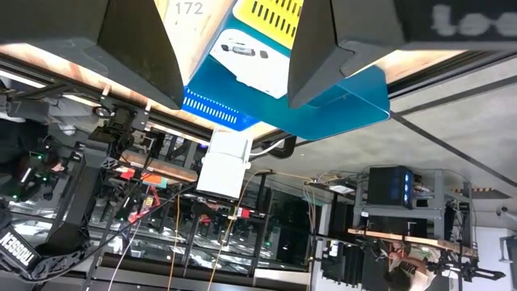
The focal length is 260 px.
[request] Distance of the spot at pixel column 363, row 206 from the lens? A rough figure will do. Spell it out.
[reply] one hundred thirty-one inches
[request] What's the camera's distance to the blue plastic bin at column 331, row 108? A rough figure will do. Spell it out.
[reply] nineteen inches
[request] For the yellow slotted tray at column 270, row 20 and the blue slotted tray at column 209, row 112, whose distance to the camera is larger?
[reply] the blue slotted tray
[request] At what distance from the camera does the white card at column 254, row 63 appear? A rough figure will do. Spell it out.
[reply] fourteen inches
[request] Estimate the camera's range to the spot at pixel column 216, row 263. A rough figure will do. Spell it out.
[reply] one hundred fifty-eight inches
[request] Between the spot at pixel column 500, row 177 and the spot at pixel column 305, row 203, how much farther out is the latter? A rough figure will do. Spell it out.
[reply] eighty-one inches
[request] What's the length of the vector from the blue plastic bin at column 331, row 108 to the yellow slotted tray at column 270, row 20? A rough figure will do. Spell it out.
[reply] ten inches
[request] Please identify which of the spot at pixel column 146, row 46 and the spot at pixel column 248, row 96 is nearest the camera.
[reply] the spot at pixel column 146, row 46
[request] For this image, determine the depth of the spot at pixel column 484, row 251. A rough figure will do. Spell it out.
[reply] one hundred thirty-eight inches
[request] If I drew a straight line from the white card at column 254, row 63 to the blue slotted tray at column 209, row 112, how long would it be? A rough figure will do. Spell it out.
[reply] nine inches
